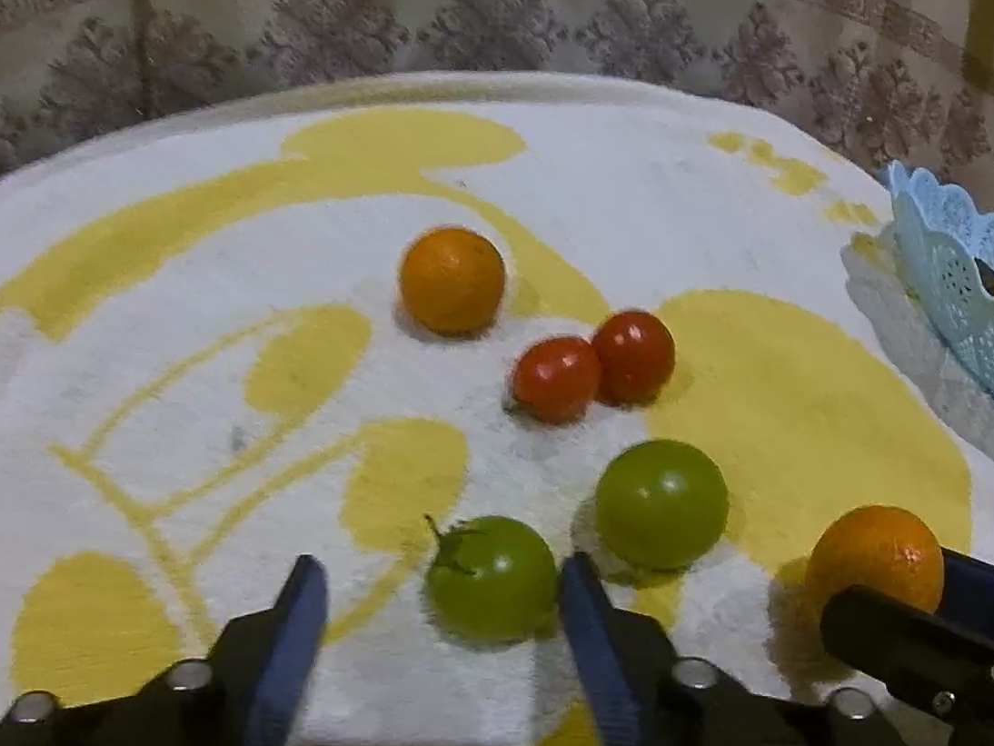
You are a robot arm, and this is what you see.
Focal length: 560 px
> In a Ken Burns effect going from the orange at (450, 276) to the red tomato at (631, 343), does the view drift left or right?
right
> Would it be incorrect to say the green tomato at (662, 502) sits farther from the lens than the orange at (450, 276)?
yes
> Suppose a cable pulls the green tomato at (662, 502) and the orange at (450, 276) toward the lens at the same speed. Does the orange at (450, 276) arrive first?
no
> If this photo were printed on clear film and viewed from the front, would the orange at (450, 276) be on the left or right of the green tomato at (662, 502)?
left
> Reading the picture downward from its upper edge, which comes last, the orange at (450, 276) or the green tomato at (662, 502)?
the green tomato
